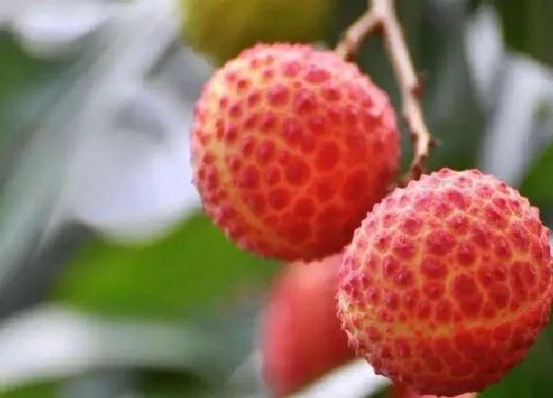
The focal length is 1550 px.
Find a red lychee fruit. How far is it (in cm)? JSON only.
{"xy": [446, 283], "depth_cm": 21.6}
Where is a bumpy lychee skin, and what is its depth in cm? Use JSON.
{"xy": [292, 150], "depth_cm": 24.4}
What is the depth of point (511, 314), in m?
0.218
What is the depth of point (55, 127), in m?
0.325
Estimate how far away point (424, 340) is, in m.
0.218
